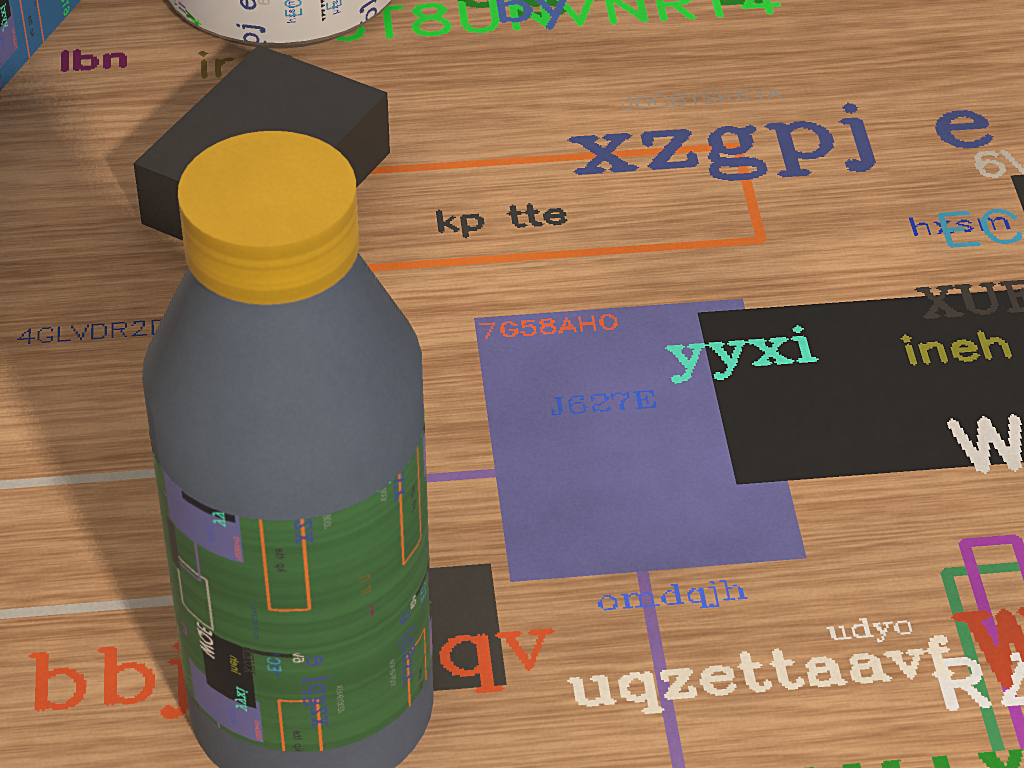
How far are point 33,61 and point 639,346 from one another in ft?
0.62

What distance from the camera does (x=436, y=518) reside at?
1.869ft

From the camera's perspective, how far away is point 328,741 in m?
0.51

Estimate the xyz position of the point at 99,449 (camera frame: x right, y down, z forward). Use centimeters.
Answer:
(-9.3, 1.5, 58.5)

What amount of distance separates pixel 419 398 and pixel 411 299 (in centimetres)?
15.6

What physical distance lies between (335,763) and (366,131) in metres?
0.19

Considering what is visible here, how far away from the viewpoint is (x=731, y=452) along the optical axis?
0.58 meters

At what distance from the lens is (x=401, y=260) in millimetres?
630

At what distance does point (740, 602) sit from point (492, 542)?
0.183ft

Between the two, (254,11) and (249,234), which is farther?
(254,11)

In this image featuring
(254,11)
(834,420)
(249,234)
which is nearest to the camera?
(249,234)

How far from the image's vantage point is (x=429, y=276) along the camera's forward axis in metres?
0.62

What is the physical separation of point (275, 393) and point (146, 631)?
0.12 metres

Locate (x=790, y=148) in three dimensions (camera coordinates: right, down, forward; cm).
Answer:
(7.1, -6.0, 66.0)

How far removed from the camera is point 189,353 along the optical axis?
0.45 metres

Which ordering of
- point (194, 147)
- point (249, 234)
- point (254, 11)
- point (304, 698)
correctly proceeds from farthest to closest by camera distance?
point (254, 11)
point (194, 147)
point (304, 698)
point (249, 234)

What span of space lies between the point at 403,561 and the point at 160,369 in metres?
0.06

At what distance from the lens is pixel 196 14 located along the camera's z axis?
0.69 meters

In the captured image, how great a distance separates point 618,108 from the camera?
0.67 metres

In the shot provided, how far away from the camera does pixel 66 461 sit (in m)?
0.58

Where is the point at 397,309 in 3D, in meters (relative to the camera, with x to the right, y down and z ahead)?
(-0.021, -0.013, 0.466)

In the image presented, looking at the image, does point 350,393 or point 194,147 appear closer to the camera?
point 350,393
